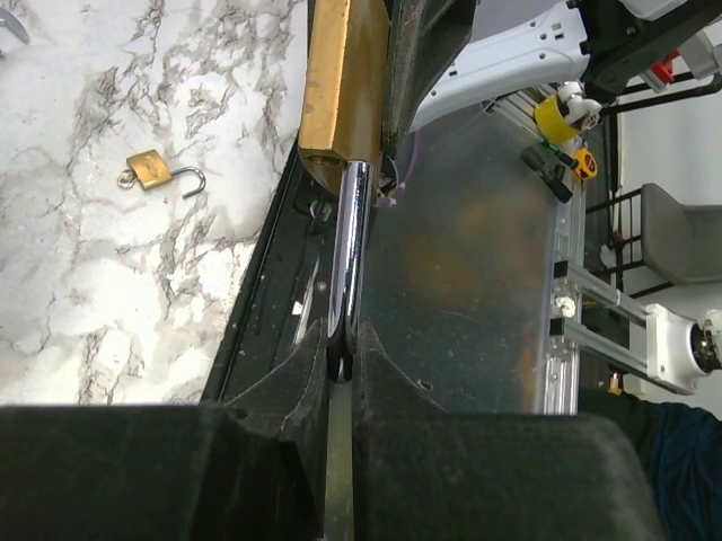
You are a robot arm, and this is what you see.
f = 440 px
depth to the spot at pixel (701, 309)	196.1 cm
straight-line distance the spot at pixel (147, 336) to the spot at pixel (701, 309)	230.7 cm
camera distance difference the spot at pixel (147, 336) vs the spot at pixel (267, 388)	34.7 cm
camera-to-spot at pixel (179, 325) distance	45.4 cm
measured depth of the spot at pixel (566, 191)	83.8 cm
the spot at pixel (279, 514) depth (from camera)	5.6 cm
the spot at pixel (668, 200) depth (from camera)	198.5 cm
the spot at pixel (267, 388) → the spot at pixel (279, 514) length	3.4 cm
